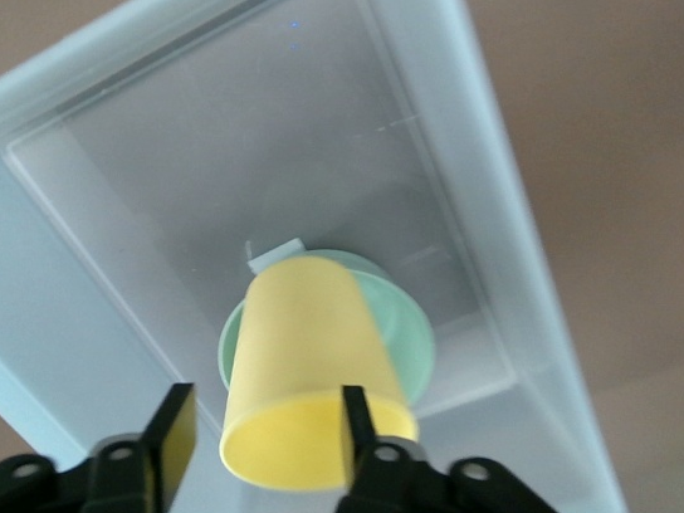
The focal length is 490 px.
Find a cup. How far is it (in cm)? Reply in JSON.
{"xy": [299, 332], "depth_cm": 21.6}
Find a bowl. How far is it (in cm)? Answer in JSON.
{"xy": [411, 326], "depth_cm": 29.2}
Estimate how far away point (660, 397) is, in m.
0.36
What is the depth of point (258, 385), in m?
0.20
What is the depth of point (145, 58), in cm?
25.2
